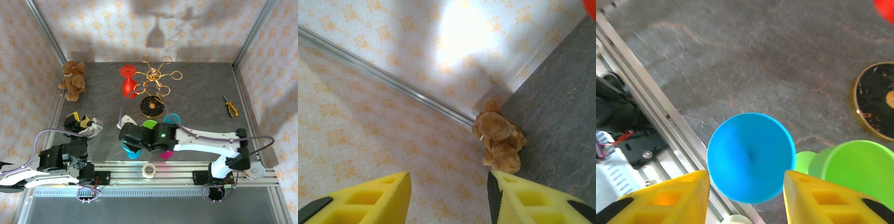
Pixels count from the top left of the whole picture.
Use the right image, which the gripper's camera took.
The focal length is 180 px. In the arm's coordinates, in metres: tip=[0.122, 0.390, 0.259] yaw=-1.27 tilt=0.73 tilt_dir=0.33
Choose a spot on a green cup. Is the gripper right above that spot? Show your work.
Green cup: at (856, 168)
Going straight down, the gripper lands at: (750, 167)
Gap right in the image ~ 0.127 m
Gap up in the image ~ 0.000 m
Image right, in the arm's axes = (cos(yaw), sin(yaw)) = (cos(-1.27), sin(-1.27)) = (0.296, -0.955)
Image up, in the arm's axes = (-sin(yaw), cos(yaw)) = (0.955, 0.296)
Move = gap right * image right + gap up * image up = 0.127 * (0.296, -0.955) + 0.000 * (0.955, 0.296) = (0.038, -0.121) m
Goal = tip + move = (0.122, 0.390) + (0.038, -0.121) = (0.160, 0.269) m
Length of the move = sqrt(0.038**2 + (-0.121)**2) = 0.127 m
Lined up (within 0.02 m)? 0.127 >= 0.02, so no
